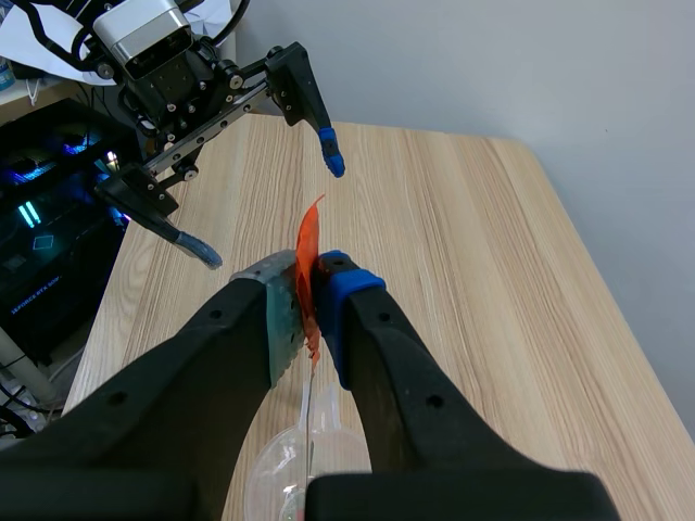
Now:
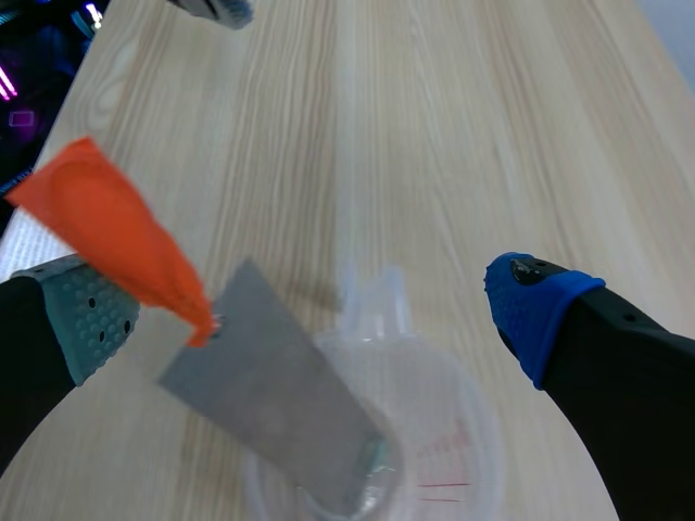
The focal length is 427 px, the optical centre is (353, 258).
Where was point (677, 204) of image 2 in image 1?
[553, 310]
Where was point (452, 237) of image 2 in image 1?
hidden
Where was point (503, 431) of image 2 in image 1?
hidden
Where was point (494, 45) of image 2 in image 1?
[419, 194]
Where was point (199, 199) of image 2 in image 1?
hidden
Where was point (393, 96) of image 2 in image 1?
[344, 243]
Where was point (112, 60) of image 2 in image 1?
[144, 232]
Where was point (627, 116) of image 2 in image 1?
[518, 243]
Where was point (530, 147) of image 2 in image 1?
[444, 274]
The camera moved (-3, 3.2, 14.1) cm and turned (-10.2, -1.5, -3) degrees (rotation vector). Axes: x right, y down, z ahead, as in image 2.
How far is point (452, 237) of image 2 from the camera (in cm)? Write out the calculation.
Same point in image 1: hidden, so can't triangulate
Depth: about 30.9 cm
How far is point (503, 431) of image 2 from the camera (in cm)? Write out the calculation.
Same point in image 1: hidden, so can't triangulate
Depth: about 24.6 cm
